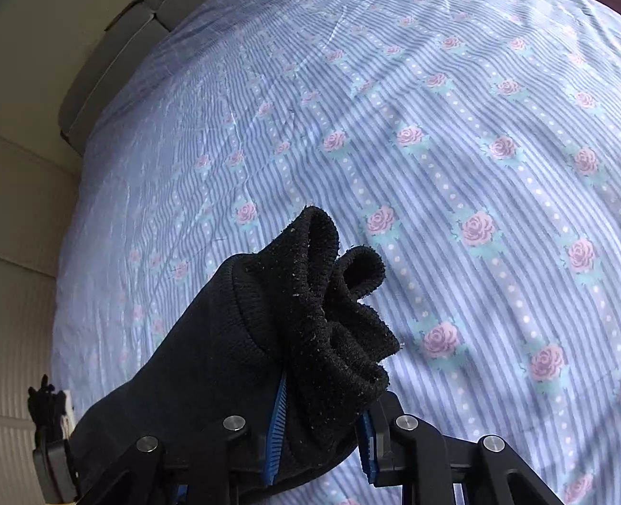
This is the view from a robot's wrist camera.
Euclidean distance the surface at (127, 317) to the surface at (268, 479) - 378 mm
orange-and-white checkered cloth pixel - not in the image
camera range to the surface at (226, 132) - 348 mm
bedsheet (x, y) - (481, 173)
